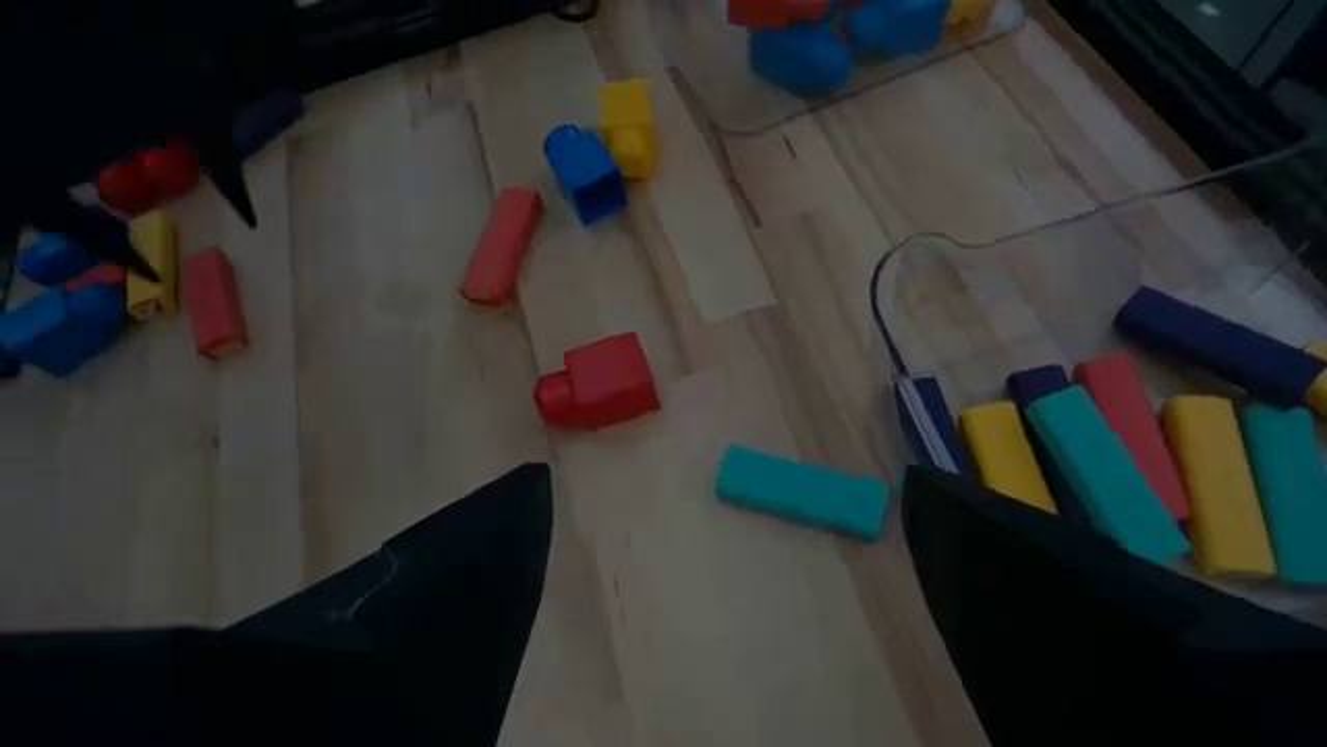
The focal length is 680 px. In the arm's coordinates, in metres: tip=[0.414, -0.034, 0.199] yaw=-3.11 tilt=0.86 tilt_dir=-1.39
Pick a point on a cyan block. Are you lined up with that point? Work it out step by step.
Cyan block: at (826, 499)
Spot straight below the gripper: (772, 643)
Offset right in the image ≈ 0.028 m
Offset up in the image ≈ 0.058 m
Image right, in the arm's axes = (cos(yaw), sin(yaw)) = (cos(-3.11), sin(-3.11)) = (-1.000, -0.032)
Image up, in the arm's axes = (-sin(yaw), cos(yaw)) = (0.032, -1.000)
Move = offset right · image right + offset up · image up = 0.028 · (-1.000, -0.032) + 0.058 · (0.032, -1.000) = (-0.026, -0.059) m
Goal = tip + move = (0.414, -0.034) + (-0.026, -0.059) = (0.388, -0.093) m
Distance to move = √((-0.026)² + (-0.059)²) = 0.064 m
Lined up (within 0.02 m)? 0.064 ≥ 0.02, so no
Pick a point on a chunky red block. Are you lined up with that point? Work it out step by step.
Chunky red block: at (596, 393)
Spot straight below the gripper: (772, 643)
Offset right in the image ≈ -0.076 m
Offset up in the image ≈ 0.108 m
Image right, in the arm's axes = (cos(yaw), sin(yaw)) = (cos(-3.11), sin(-3.11)) = (-1.000, -0.032)
Image up, in the arm's axes = (-sin(yaw), cos(yaw)) = (0.032, -1.000)
Move = offset right · image right + offset up · image up = -0.076 · (-1.000, -0.032) + 0.108 · (0.032, -1.000) = (0.079, -0.106) m
Goal = tip + move = (0.414, -0.034) + (0.079, -0.106) = (0.493, -0.140) m
Distance to move = √(0.079² + (-0.106)²) = 0.132 m
Lined up (within 0.02 m)? 0.132 ≥ 0.02, so no
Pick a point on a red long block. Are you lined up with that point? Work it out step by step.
Red long block: at (519, 206)
Spot straight below the gripper: (772, 643)
Offset right in the image ≈ -0.133 m
Offset up in the image ≈ 0.243 m
Image right, in the arm's axes = (cos(yaw), sin(yaw)) = (cos(-3.11), sin(-3.11)) = (-1.000, -0.032)
Image up, in the arm's axes = (-sin(yaw), cos(yaw)) = (0.032, -1.000)
Move = offset right · image right + offset up · image up = -0.133 · (-1.000, -0.032) + 0.243 · (0.032, -1.000) = (0.141, -0.239) m
Goal = tip + move = (0.414, -0.034) + (0.141, -0.239) = (0.555, -0.273) m
Distance to move = √(0.141² + (-0.239)²) = 0.277 m
Lined up (within 0.02 m)? 0.277 ≥ 0.02, so no
